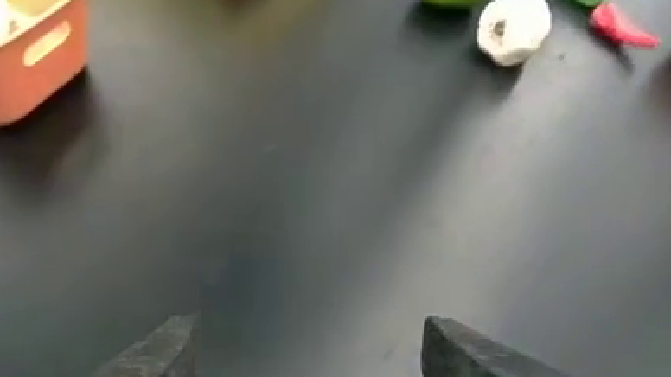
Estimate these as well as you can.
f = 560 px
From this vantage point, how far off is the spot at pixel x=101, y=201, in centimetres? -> Close to 27.8cm.
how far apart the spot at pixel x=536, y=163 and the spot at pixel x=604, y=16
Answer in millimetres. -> They're about 166mm apart.
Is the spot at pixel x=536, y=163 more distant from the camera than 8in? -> yes
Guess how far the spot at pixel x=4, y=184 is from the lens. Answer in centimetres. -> The camera is 27.3cm from the spot at pixel x=4, y=184.
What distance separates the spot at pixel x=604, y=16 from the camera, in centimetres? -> 45.4cm or so.
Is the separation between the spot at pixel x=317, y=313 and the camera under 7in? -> no
